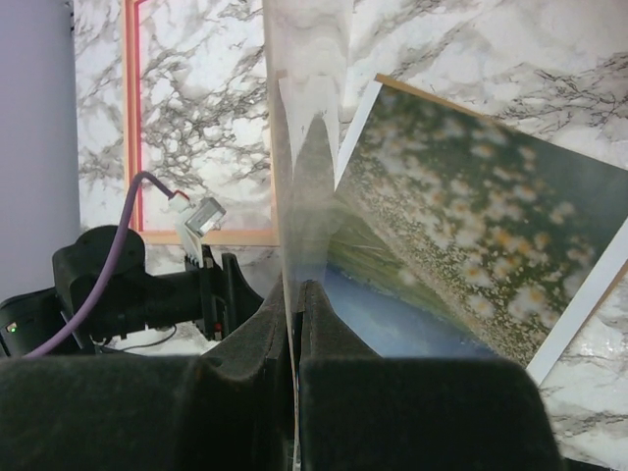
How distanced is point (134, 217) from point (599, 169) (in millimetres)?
660

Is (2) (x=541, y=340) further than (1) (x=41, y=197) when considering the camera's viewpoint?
No

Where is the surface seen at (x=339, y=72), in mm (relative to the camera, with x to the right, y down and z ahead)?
(27, -199, 461)

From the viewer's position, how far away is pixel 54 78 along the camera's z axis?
793 millimetres

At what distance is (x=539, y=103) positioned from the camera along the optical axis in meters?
0.36

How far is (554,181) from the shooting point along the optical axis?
0.35 m

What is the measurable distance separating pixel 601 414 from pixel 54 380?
17.26 inches

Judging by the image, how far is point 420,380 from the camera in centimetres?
3.2

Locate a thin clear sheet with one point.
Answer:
(304,177)

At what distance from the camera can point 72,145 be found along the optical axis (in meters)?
0.82

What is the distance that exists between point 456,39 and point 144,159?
0.52 meters

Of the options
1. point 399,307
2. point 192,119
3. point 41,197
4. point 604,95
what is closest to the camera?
point 604,95

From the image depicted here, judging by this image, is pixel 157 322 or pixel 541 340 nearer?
pixel 541 340

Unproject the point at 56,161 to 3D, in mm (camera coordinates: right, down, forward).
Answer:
(-541, -158, 791)

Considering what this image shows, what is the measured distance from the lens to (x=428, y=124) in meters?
0.41

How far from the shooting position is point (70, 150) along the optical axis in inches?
32.12

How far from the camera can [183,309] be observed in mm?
404

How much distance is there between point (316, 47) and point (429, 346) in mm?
375
